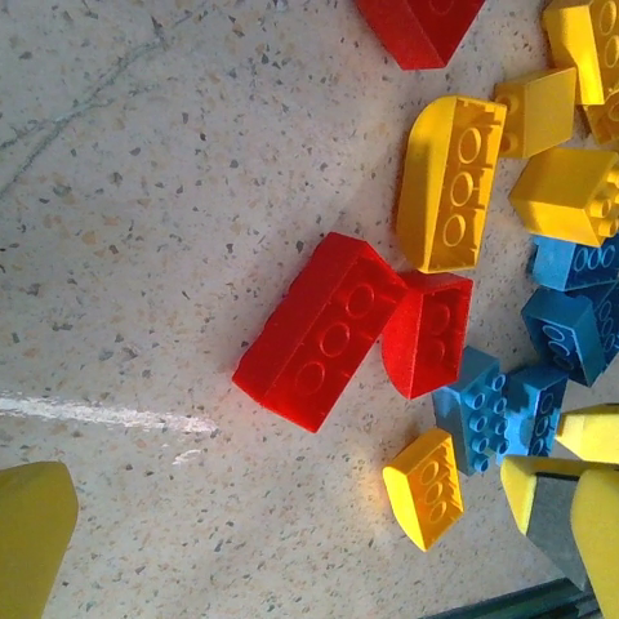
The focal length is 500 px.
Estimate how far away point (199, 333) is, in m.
0.17
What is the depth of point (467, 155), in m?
0.19
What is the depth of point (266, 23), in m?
0.15
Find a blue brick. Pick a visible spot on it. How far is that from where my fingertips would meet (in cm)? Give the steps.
Where the fingertips would meet: pixel (321, 493), depth ≈ 9.3 cm
Blue brick: pixel (471, 405), depth ≈ 24.1 cm
Forward = object depth - fingertip depth = 24.1 - 9.3 = 14.8 cm
Right of the fingertips ≈ 7.4 cm
Down from the fingertips ≈ 1.2 cm
Straight-line distance = sqrt(forward^2 + right^2 + down^2) = sqrt(14.8^2 + 7.4^2 + 1.2^2) = 16.6 cm
